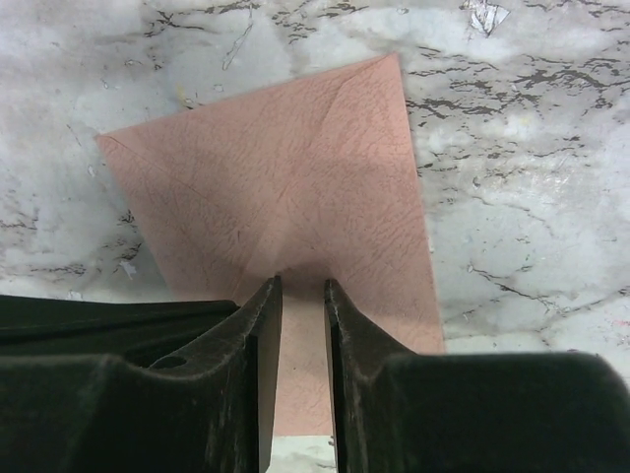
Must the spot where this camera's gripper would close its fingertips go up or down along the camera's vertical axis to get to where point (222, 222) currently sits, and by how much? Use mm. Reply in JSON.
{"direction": "up", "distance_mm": 26}

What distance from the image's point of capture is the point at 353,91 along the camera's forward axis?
0.117 metres

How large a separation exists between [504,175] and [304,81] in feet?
0.225

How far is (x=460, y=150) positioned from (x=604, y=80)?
0.132 feet

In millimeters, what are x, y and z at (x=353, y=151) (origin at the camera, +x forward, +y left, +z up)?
(126, -12, 29)

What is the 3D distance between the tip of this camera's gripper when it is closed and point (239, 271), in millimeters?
27

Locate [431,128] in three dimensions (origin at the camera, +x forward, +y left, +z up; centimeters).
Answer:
(11.8, -3.5, 3.4)

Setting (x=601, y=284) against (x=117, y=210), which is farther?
(x=117, y=210)

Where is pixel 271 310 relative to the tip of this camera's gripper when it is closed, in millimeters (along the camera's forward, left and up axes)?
(-32, 8, -2)

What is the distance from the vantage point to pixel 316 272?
14.9 centimetres

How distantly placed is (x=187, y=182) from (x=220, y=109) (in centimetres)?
3.1

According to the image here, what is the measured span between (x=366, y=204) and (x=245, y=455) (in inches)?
3.34

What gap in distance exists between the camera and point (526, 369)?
3.4 centimetres

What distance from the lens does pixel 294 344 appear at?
0.548 feet

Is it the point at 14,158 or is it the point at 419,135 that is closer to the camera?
the point at 419,135

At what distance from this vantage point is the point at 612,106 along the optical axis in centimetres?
10.6

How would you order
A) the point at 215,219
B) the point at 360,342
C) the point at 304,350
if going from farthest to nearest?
the point at 304,350 → the point at 215,219 → the point at 360,342

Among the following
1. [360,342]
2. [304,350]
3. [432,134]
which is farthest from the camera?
[304,350]

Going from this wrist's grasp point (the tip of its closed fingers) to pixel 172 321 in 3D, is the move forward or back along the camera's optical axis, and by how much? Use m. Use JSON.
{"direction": "back", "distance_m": 0.030}

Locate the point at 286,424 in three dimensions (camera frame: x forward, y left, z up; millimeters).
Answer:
(195, 16, -94)

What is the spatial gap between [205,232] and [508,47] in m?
0.117

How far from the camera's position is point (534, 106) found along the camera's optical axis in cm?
10.9

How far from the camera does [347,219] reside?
0.137 m

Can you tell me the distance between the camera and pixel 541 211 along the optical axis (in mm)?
123

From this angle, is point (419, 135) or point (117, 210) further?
point (117, 210)

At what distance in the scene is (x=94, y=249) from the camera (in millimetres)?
168

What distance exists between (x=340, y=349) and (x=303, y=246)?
64 mm
